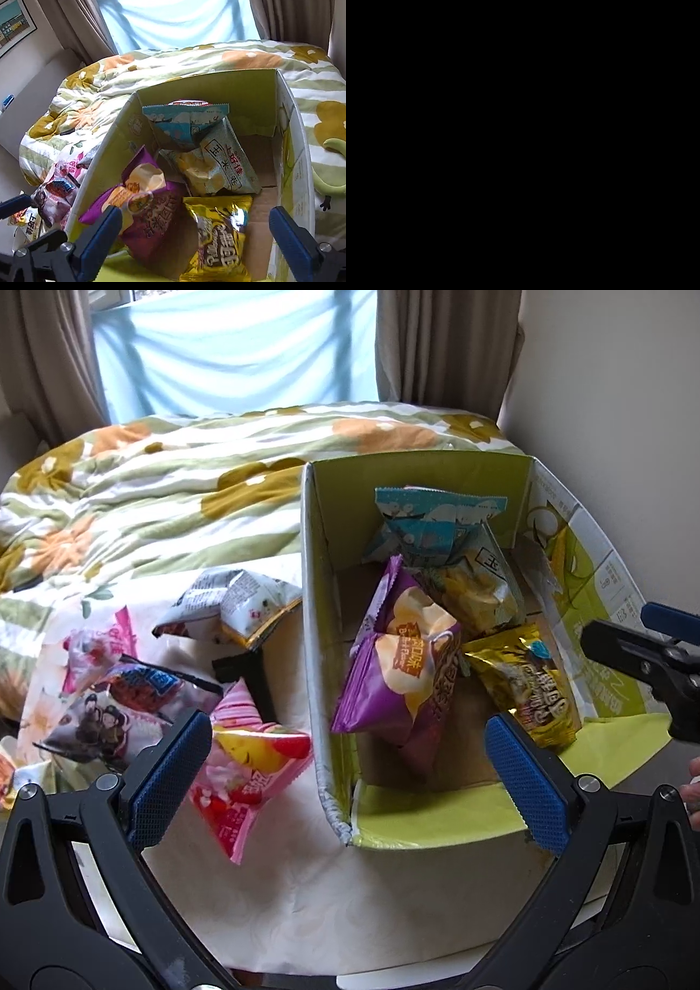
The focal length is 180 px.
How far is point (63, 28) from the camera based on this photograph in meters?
1.22

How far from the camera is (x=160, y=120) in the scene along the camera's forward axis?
256 mm

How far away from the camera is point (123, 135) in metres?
0.29

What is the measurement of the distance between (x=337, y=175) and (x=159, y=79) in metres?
0.89

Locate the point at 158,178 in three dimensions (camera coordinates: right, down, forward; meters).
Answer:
(-0.018, 0.047, 0.226)

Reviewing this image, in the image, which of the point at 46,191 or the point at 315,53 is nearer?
the point at 46,191

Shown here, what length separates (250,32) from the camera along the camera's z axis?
1128 mm

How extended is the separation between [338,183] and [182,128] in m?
0.43

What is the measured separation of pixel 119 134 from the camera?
279 mm

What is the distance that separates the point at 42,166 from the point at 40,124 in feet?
1.04

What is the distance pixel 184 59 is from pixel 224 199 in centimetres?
92.6

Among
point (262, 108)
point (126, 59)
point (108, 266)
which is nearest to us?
point (108, 266)

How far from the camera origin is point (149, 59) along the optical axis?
1125 millimetres

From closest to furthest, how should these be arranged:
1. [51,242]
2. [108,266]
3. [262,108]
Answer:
[51,242] < [108,266] < [262,108]

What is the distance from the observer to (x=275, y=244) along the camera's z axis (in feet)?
0.57

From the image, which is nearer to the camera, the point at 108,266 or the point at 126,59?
the point at 108,266

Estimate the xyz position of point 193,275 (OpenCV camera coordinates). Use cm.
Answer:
(1.9, 15.1, 16.5)

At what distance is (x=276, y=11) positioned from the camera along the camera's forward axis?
80.3 cm

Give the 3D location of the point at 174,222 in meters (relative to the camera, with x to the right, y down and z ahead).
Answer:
(0.000, 0.119, 0.253)

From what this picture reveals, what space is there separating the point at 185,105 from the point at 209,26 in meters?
1.31

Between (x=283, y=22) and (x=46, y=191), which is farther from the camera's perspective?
(x=283, y=22)

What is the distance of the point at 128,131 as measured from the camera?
29.7cm

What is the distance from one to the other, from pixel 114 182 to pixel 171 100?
162 millimetres
